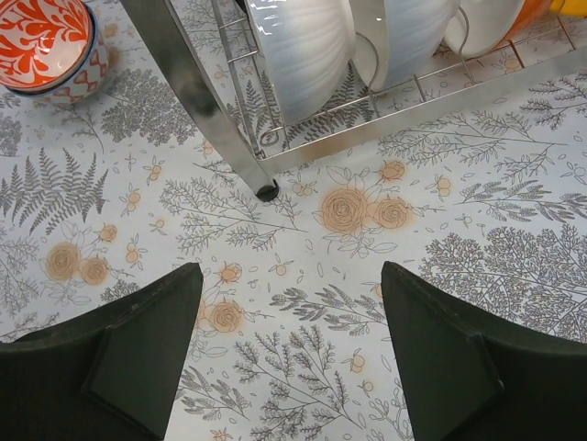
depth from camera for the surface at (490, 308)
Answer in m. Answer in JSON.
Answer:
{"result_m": 0.281}
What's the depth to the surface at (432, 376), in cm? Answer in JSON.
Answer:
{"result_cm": 9.5}
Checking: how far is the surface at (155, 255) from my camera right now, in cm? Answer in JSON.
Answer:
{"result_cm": 34.7}
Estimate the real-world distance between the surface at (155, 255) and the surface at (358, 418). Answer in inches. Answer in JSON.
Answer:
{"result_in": 9.1}
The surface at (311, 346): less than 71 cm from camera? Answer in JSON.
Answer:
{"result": true}
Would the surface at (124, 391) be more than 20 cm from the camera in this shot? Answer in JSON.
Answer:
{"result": false}
